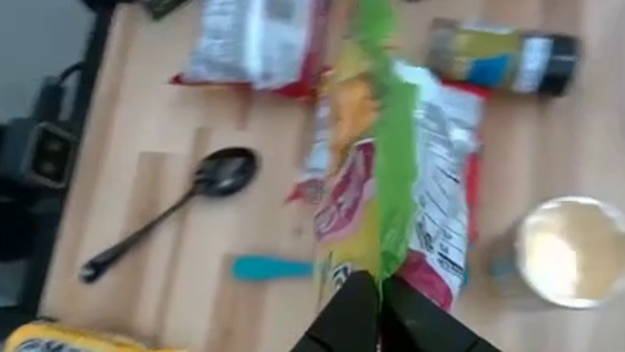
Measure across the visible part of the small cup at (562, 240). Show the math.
True size ≈ 5.6 cm
Edge pixels: (556, 305), (567, 197)
Size in the image = √((567 − 556)² + (305 − 197)²) = 109 px
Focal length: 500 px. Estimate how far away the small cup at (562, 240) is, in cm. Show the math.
Distance = focal length × true size ÷ size in the image = 500 × 5.6 ÷ 109 = 25.7 cm
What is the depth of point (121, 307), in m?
0.385
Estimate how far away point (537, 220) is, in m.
0.257
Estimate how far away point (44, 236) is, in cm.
40.4
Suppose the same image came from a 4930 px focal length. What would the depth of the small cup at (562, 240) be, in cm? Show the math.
Distance = focal length × true size ÷ size in the image = 4930 × 5.6 ÷ 109 = 253.3 cm
